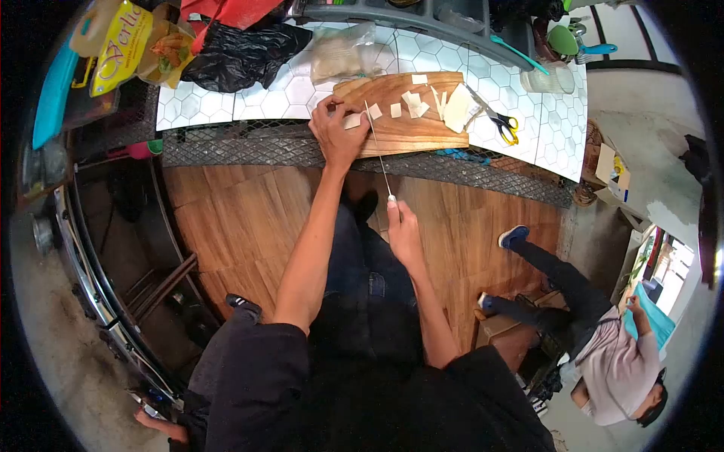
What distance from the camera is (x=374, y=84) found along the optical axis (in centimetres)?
38.1

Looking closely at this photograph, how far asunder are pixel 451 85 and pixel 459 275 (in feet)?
4.504

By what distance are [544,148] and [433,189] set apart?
2.683 feet

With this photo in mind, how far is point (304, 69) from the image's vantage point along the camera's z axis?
375 millimetres

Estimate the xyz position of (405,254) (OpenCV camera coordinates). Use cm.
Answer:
(6.9, 4.1, 38.0)

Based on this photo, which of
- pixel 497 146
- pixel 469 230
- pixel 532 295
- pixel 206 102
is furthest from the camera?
pixel 532 295

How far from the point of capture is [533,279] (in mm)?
1526

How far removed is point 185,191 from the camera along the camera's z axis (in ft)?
3.784

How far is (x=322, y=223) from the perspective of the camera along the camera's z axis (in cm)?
35.9

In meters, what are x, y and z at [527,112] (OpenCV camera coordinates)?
(0.416, -0.299, 0.423)

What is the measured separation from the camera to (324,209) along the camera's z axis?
0.369m

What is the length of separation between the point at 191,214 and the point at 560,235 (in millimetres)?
2879

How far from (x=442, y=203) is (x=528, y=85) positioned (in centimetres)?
94.2

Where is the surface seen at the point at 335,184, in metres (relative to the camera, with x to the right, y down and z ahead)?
(-0.050, -0.079, 0.395)

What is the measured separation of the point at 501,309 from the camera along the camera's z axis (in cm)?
145.8

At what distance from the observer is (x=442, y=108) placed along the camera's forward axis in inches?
15.74

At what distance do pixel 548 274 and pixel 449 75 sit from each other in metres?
1.957

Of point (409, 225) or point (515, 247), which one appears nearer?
point (409, 225)

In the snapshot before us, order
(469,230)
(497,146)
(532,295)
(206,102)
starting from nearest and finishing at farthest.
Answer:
(206,102), (497,146), (469,230), (532,295)

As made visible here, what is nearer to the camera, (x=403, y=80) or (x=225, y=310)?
(x=403, y=80)

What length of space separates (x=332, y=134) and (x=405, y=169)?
0.581 ft

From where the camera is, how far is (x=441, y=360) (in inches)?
13.43

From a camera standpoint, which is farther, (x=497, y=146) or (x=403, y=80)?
(x=497, y=146)
